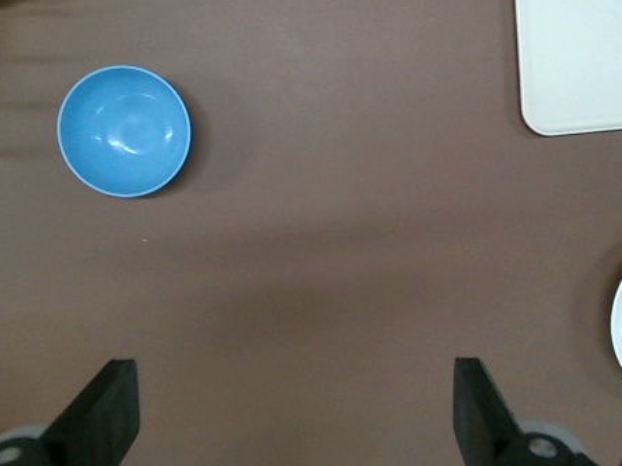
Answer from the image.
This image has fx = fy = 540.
Q1. Before I do anything, I need to know how wide the blue bowl located at (123, 119) is. Report lengths in millimetres. No need to be exact. Tell me briefly.
A1. About 134 millimetres across.

Q2. What's the distance from my viewpoint to the blue bowl located at (123, 119)? Report lengths in millimetres. No need to be exact. Answer in a sentence.
A2. It's roughly 575 millimetres from the lens.

